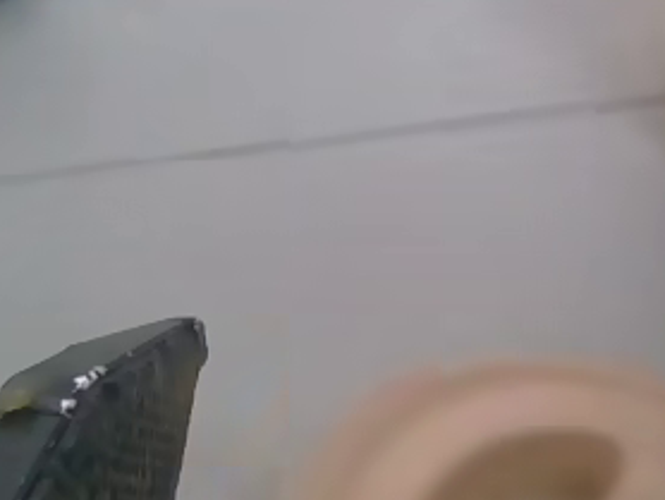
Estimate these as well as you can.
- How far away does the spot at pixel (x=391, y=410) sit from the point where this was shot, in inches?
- about 8.8 inches
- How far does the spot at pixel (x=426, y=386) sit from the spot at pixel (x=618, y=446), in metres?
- about 0.048 metres
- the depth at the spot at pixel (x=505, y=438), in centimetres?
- about 21.8 centimetres
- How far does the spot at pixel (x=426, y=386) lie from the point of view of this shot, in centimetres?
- about 22.9 centimetres
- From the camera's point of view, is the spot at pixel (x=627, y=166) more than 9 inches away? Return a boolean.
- true
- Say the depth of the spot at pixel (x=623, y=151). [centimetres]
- about 32.6 centimetres
